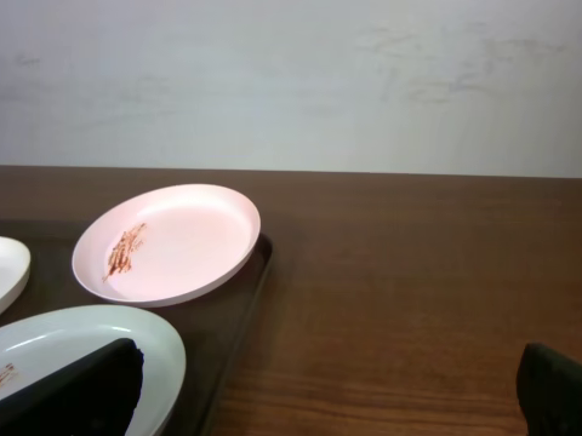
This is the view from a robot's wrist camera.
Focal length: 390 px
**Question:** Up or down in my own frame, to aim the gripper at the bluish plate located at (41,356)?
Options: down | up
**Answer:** down

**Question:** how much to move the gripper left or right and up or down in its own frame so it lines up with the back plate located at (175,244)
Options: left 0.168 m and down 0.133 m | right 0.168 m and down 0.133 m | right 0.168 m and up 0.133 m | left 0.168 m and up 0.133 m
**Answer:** left 0.168 m and down 0.133 m

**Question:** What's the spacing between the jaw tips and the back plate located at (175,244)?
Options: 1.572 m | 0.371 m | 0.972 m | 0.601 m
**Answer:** 0.371 m

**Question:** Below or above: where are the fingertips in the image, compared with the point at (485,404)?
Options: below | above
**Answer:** above

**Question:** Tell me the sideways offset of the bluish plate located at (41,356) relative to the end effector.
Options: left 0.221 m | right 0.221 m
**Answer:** left 0.221 m

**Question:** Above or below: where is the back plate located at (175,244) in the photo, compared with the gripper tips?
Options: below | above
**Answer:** above

